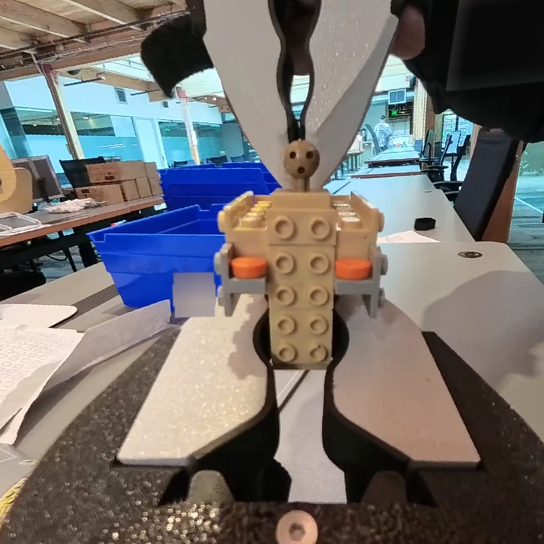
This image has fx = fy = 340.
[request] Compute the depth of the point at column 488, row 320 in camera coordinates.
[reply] 32.4cm
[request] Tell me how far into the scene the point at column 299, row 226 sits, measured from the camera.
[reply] 7.7cm
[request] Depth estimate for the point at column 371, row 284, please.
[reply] 7.7cm
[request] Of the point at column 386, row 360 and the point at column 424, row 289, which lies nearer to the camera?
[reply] the point at column 386, row 360
